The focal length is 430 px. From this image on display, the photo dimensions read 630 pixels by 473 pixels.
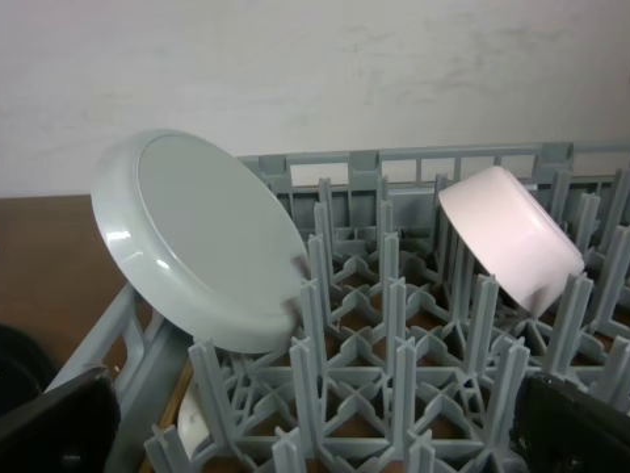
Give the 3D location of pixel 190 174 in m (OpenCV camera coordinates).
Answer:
(-0.086, -0.043, 0.298)

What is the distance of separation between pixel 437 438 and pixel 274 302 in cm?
13.2

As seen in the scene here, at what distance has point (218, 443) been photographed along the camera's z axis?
0.833 feet

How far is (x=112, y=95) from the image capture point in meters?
0.588

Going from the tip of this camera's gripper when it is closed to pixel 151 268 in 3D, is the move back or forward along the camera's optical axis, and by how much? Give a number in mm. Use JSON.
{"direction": "forward", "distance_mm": 137}

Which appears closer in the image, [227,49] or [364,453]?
[364,453]

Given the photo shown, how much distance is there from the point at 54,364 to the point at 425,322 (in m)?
0.303

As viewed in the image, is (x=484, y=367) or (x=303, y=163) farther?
(x=303, y=163)

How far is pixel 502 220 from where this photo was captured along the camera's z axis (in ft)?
0.949

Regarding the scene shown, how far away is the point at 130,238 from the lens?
0.762 ft

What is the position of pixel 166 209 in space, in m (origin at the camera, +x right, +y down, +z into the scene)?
(-0.089, -0.016, 0.256)

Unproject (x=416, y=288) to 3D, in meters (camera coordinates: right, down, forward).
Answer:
(0.087, 0.044, 0.363)

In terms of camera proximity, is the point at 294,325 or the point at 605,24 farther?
the point at 605,24

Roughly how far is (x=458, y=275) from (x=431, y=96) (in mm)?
327

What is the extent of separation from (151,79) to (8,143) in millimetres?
260

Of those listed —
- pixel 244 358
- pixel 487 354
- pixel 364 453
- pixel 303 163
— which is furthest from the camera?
pixel 303 163

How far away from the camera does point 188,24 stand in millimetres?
536

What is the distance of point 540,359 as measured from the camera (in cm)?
29.4

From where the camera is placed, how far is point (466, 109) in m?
0.558

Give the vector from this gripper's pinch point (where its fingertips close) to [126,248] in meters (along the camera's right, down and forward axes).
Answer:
(-0.103, -0.028, 0.137)

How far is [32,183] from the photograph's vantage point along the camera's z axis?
0.668 m

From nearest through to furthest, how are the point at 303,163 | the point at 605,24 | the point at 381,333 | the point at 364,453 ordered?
the point at 364,453, the point at 381,333, the point at 303,163, the point at 605,24

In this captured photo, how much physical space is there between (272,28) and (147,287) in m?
0.417

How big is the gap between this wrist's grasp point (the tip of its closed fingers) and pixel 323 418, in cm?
18.7

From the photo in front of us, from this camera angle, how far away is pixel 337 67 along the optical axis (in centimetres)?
54.6

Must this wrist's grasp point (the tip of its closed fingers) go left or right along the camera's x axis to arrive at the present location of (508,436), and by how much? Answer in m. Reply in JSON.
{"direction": "right", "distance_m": 0.108}

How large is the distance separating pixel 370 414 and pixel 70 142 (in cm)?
59.4
